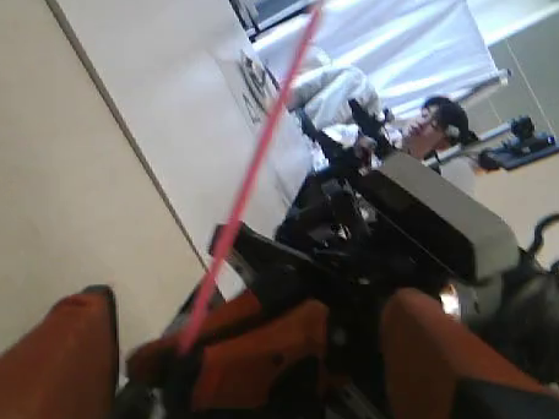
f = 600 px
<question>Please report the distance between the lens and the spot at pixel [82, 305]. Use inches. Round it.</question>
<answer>Approximately 4 inches.</answer>
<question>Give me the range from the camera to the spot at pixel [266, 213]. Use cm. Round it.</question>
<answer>Approximately 112 centimeters.</answer>
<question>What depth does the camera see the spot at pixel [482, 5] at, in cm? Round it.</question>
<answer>Approximately 336 centimeters.</answer>
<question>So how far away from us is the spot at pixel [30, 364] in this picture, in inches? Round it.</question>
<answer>Approximately 3 inches.</answer>
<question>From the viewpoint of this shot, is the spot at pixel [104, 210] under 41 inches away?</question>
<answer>Yes.</answer>
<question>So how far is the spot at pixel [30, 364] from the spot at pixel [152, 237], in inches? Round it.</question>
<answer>Approximately 25 inches.</answer>
